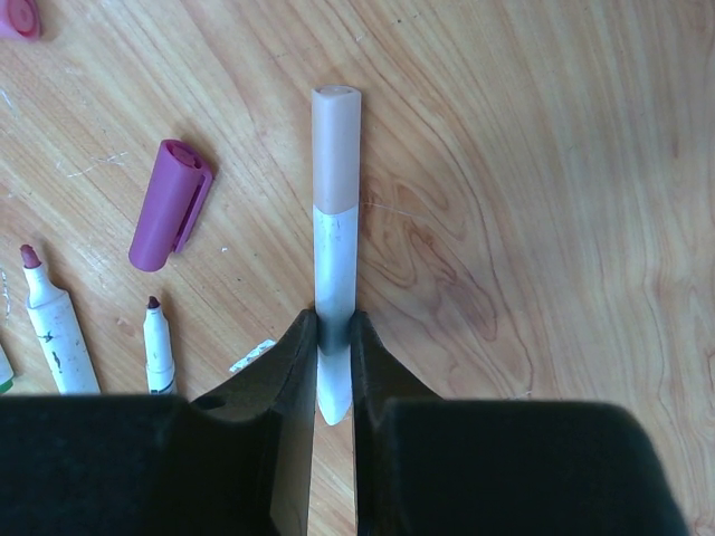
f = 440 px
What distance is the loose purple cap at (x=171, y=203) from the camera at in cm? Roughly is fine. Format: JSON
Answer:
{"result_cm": 12}
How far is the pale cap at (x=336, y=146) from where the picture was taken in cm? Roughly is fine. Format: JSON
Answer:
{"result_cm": 11}
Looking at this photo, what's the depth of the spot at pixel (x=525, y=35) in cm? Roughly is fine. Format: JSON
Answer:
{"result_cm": 10}
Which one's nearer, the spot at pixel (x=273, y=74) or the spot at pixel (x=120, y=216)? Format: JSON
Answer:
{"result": "spot at pixel (x=273, y=74)"}
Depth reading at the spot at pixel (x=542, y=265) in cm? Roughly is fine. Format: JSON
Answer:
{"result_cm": 13}
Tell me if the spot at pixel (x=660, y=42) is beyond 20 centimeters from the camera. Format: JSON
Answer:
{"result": false}
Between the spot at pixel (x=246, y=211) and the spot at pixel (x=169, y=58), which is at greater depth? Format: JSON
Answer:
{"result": "spot at pixel (x=246, y=211)"}
